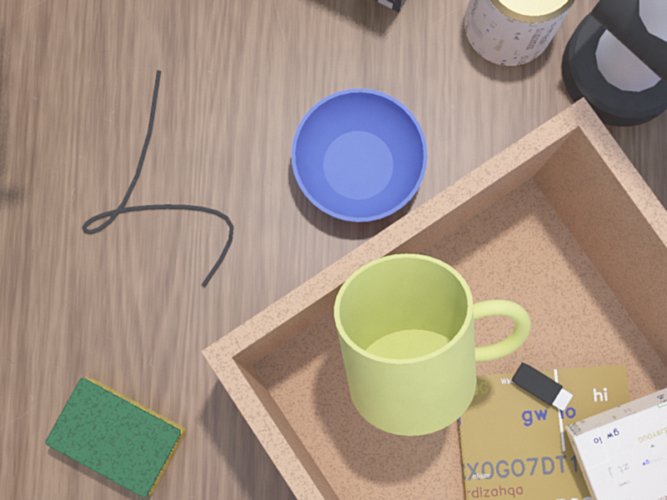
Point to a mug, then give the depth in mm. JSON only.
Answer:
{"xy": [410, 327], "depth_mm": 736}

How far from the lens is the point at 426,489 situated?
82.5cm

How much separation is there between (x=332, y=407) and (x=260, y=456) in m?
0.068

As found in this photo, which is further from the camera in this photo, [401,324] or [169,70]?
[169,70]

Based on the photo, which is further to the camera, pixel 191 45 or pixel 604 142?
pixel 191 45

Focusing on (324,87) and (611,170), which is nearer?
(611,170)

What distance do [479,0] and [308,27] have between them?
0.156 m

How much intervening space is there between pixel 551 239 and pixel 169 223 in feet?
1.014

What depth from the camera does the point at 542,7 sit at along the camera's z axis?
30.23 inches

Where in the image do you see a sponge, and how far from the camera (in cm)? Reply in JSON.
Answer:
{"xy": [115, 437], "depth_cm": 80.1}

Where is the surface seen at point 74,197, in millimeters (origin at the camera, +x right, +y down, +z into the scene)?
(-211, -42, 860)

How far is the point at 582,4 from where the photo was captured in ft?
2.897

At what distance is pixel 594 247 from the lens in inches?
32.26

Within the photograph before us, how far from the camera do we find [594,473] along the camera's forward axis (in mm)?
774

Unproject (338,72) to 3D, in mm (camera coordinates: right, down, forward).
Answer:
(4, -147, 875)

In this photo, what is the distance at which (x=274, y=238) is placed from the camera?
33.68 inches

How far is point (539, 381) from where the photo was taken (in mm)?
811

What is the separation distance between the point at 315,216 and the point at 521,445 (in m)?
0.243

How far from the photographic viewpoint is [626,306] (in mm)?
836
